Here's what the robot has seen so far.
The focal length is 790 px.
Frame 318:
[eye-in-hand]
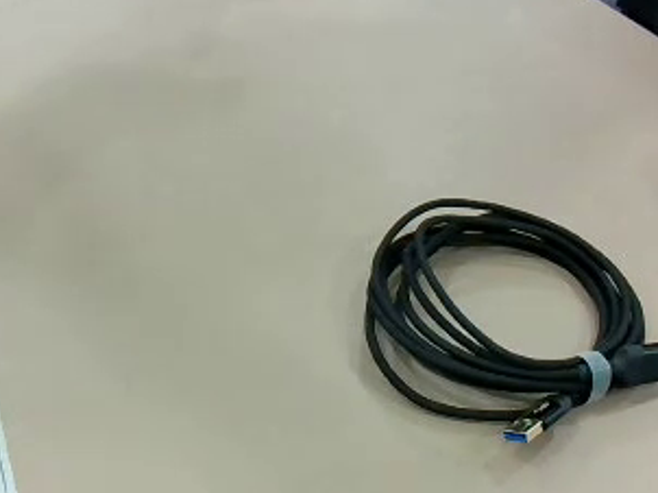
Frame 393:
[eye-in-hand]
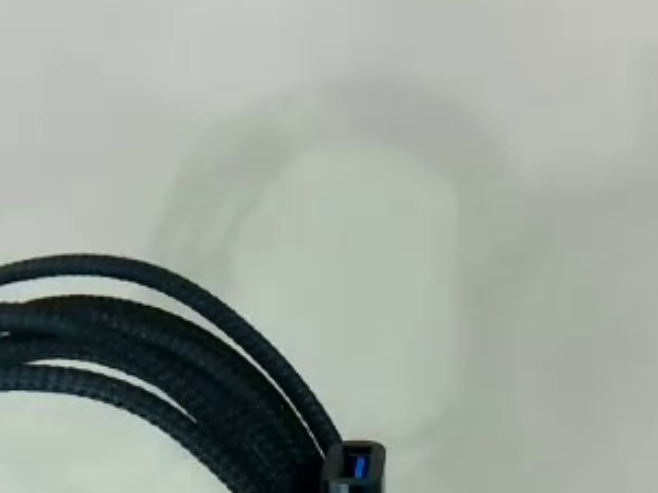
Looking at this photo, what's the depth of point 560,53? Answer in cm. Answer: The camera sees point 560,53 at a depth of 24.6 cm.
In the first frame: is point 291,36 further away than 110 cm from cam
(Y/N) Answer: N.
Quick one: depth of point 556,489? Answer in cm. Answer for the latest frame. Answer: From where the picture was taken, point 556,489 is about 25.1 cm away.
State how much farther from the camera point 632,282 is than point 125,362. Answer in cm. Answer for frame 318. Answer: Compared with point 125,362, point 632,282 is farther from the lens by 5.7 cm.
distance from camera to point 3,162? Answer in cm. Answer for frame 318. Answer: Looking through the camera, point 3,162 is about 47.9 cm away.
